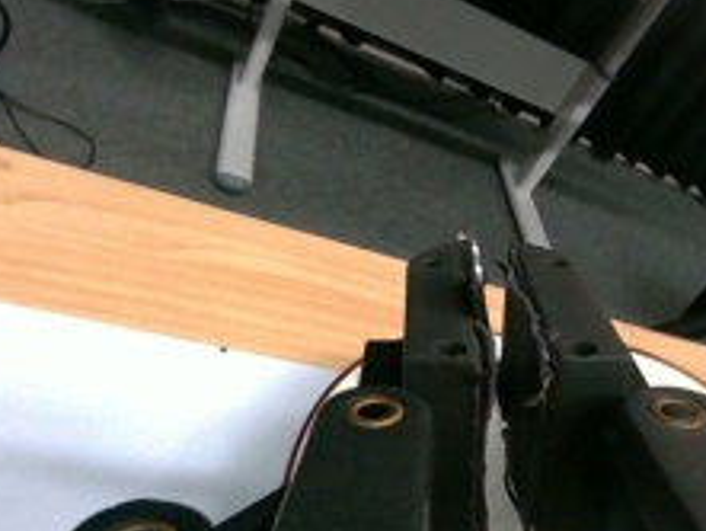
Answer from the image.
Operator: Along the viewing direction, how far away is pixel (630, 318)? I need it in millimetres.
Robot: 1659 millimetres.
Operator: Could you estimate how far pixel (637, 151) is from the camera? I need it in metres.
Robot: 2.363 metres.
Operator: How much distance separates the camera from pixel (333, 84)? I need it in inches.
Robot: 73.9 inches.
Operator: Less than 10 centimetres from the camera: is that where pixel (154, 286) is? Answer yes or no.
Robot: No.
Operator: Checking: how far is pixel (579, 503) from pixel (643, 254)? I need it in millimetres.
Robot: 2064 millimetres.
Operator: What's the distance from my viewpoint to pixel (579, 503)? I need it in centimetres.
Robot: 7.7 centimetres.
